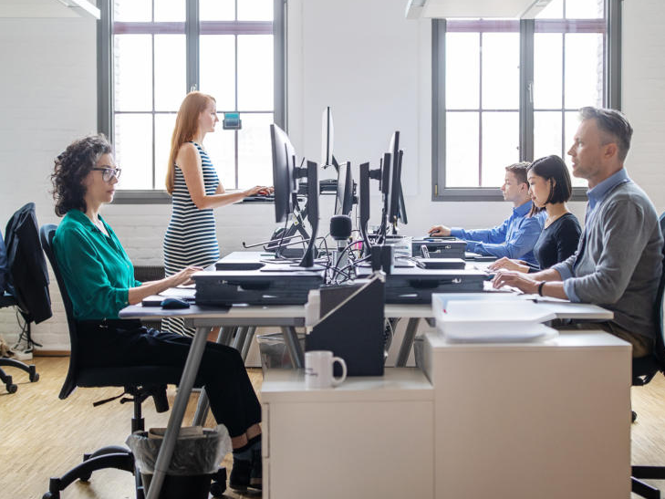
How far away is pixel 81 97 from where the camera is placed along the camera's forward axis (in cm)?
523

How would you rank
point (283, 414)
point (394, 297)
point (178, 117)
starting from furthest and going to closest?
point (178, 117), point (394, 297), point (283, 414)

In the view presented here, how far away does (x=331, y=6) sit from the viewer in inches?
201

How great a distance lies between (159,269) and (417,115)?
2036 mm

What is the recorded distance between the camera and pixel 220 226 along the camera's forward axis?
523cm

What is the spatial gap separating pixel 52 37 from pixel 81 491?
3511mm

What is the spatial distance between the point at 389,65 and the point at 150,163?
5.93 feet

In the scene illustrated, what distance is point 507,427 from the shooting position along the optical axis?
6.33 feet

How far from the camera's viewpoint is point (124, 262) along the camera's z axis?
2.72 meters

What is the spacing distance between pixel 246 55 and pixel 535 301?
355 cm

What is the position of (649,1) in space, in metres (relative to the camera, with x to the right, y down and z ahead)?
(2.14, -1.67, 5.08)

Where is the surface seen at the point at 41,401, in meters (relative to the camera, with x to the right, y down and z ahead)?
(-1.51, 0.79, 4.01)

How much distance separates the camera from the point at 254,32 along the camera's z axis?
5.33 meters

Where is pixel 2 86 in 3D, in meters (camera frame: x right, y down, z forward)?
(-2.24, -1.11, 5.21)

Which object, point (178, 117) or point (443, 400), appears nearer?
point (443, 400)

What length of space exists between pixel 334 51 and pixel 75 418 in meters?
2.85

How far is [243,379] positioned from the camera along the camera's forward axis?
2456 mm

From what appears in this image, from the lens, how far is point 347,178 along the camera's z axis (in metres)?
2.99

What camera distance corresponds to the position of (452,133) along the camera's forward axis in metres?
5.30

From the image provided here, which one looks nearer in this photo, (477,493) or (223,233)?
(477,493)

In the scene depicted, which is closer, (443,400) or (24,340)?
(443,400)

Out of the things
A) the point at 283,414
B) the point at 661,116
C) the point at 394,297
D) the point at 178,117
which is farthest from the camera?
the point at 661,116

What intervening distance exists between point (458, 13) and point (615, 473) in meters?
2.98
